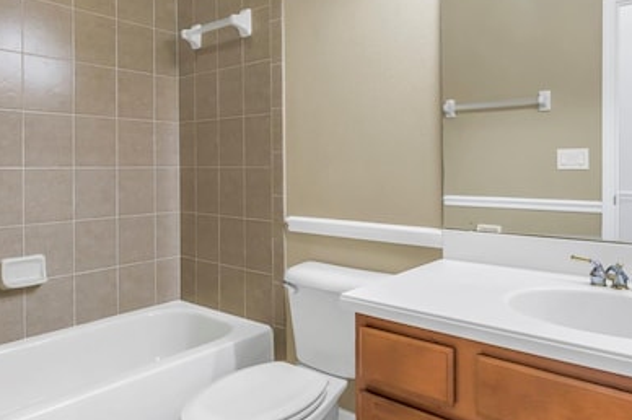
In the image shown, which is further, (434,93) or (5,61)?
(5,61)

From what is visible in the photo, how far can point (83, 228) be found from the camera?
2.41 metres

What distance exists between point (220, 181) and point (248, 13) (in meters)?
0.77

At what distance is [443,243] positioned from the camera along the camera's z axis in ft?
5.48

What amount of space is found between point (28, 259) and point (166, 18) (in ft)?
4.48

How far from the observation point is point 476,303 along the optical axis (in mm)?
1148

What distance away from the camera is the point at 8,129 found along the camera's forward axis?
219cm

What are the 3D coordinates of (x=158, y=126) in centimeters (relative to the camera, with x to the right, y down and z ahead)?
(-79, -42, 268)

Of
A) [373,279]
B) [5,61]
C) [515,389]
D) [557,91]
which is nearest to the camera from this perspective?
[515,389]

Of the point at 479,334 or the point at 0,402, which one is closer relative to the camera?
the point at 479,334

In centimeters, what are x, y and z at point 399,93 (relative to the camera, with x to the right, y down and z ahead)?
(30, -41, 181)

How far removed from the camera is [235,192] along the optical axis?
8.00ft

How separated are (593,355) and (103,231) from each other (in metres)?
2.22

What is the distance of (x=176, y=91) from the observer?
9.00 ft

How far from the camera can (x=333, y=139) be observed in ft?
6.69

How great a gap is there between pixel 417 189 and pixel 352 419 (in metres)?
0.97

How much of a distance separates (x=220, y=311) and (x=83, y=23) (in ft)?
4.78

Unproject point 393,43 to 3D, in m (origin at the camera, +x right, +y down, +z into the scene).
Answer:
(0.28, -0.59, 1.82)

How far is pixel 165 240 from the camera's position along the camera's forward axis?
107 inches

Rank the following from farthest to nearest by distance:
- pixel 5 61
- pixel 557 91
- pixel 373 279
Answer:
1. pixel 5 61
2. pixel 373 279
3. pixel 557 91

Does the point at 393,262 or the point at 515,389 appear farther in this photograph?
the point at 393,262

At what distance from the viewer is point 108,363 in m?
2.38

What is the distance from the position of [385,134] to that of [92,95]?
4.63 feet
